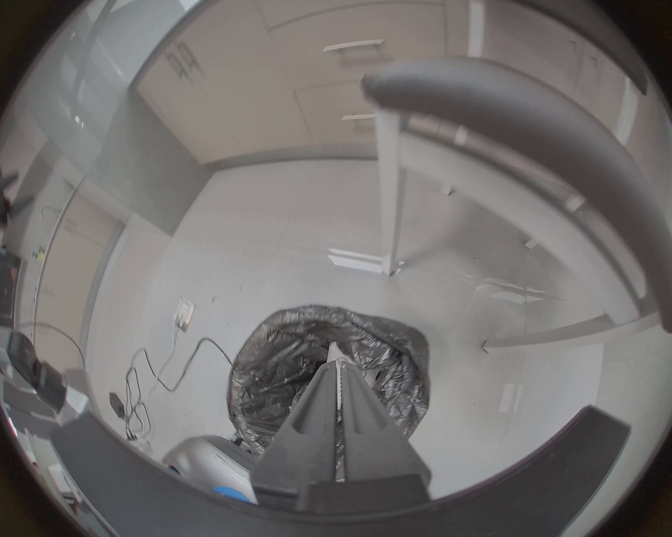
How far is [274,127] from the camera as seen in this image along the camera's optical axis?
1.899 ft

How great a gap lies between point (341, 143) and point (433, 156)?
59.8cm

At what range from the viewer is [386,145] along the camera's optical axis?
0.530ft

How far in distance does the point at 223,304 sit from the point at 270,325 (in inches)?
17.71

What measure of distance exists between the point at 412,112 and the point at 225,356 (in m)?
0.69

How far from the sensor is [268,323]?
236 millimetres

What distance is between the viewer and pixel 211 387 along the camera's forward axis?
0.46m

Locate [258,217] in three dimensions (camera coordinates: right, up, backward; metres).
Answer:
(-0.318, 0.211, -0.685)

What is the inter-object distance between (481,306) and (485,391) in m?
0.22

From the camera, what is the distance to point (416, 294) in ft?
1.47

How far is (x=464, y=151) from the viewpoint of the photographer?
111 millimetres

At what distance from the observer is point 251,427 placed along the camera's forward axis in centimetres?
18.2

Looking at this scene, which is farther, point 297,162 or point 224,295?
point 297,162

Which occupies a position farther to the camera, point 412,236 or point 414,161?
point 412,236

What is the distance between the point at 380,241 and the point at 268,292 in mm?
377

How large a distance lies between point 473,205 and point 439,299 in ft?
1.19

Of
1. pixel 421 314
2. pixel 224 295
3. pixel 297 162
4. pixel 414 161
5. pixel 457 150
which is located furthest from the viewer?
pixel 297 162

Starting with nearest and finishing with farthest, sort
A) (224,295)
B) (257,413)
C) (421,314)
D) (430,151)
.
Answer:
(430,151), (257,413), (421,314), (224,295)

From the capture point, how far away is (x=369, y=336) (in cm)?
20.1

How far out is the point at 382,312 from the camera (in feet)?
1.49

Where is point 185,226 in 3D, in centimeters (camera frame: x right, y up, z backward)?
(-84.6, 24.0, -81.6)

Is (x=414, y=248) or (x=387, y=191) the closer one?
(x=387, y=191)

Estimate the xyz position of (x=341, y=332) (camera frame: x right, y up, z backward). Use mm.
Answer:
(6, -79, -220)
